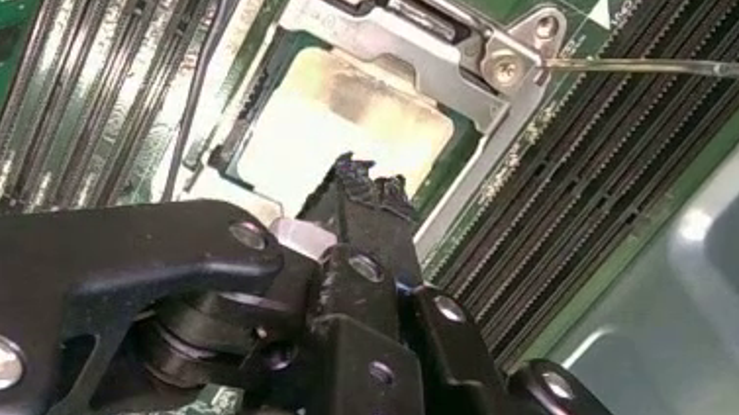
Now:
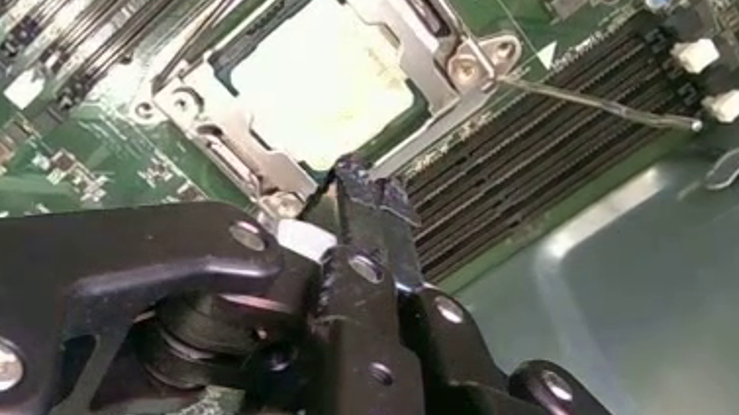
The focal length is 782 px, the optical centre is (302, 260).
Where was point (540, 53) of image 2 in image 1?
[591, 14]
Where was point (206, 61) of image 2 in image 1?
[207, 164]
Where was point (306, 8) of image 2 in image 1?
[292, 69]
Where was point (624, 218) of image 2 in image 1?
out of view
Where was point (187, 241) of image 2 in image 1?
on the gripper
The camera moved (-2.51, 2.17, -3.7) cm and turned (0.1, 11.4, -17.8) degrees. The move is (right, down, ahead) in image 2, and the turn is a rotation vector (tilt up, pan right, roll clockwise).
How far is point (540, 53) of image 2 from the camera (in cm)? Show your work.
Same point in image 1: (591, 14)
Lens distortion: small
Corrected for the turn = (591, 14) rotated by (-0.1, -11.4, 17.8) degrees = (483, 101)
Disparity in x = 483 − 540 = -57 px
Pixels from centre = 483 − 302 = 181 px
Depth = (focal length × move right − pixels from centre × move ahead) / disparity = (782 × (-2.51) − 181 × (-3.7)) / (-57) = (-1962.82 − (-669.7)) / (-57) = -1293.12 / (-57) = 22.7 cm
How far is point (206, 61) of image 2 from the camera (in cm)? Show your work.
Same point in image 1: (207, 164)
Lens distortion: small
Corrected for the turn = (207, 164) rotated by (-0.1, -11.4, 17.8) degrees = (82, 111)
Disparity in x = 82 − 206 = -124 px
Pixels from centre = 82 − 302 = -220 px
Depth = (focal length × move right − pixels from centre × move ahead) / disparity = (782 × (-2.51) − (-220) × (-3.7)) / (-124) = (-1962.82 − 814) / (-124) = -2776.82 / (-124) = 22.4 cm
